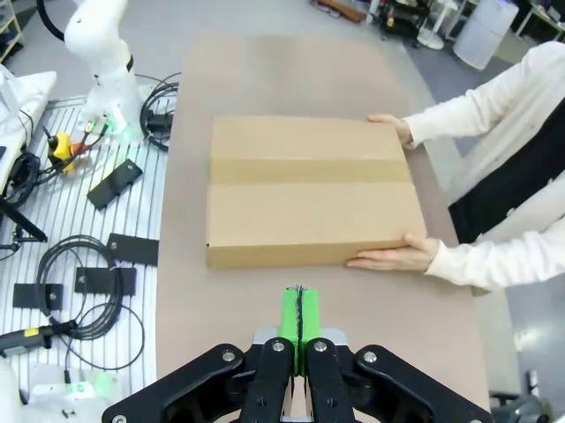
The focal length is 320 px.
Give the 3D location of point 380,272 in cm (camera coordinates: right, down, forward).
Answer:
(17.8, 9.7, 56.3)

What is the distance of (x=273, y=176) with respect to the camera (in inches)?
19.72

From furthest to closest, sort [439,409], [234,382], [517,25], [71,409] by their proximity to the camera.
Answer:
[517,25]
[71,409]
[234,382]
[439,409]

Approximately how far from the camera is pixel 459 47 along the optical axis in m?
2.565

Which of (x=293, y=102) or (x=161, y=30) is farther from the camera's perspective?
(x=161, y=30)

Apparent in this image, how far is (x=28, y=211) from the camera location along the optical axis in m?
0.661

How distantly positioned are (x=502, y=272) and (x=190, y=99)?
0.744 meters

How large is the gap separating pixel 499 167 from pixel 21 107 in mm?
1342

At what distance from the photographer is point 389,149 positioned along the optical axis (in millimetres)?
561

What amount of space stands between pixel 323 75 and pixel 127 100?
528 millimetres

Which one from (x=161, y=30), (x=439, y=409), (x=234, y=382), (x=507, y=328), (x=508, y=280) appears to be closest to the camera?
(x=439, y=409)

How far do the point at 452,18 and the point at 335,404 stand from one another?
368.2cm

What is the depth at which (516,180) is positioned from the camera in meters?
0.535

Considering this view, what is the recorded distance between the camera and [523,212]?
50.8cm

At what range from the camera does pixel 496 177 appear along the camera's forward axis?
0.594 metres

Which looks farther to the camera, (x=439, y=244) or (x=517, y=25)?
(x=517, y=25)

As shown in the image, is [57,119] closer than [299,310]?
No

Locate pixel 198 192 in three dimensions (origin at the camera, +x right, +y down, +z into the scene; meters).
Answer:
(-0.160, -0.051, 0.587)

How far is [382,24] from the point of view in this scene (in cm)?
248.0

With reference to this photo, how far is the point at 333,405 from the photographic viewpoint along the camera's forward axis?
77 mm

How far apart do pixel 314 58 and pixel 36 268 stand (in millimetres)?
921

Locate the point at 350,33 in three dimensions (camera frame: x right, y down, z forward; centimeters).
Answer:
(59.9, -166.4, 247.5)

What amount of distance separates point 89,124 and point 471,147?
235.8 centimetres
